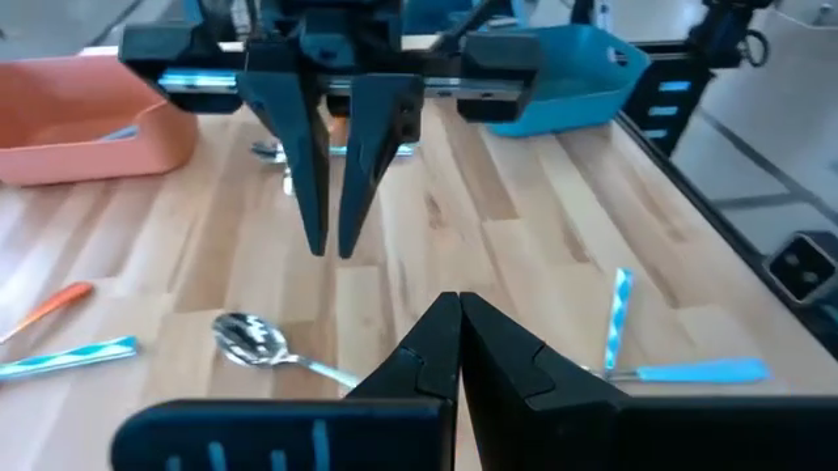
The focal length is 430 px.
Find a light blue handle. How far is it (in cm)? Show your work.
Location: (735, 370)
Endpoints: (637, 370), (769, 370)
Size in the image = 769 − 637 = 132 px
Actual size ≈ 9.6 cm
Depth = focal length × actual size / size in the image = 430 × 9.6 / 132 = 31.3 cm
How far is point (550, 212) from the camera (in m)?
0.414
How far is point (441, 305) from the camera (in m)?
0.096
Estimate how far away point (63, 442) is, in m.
0.257
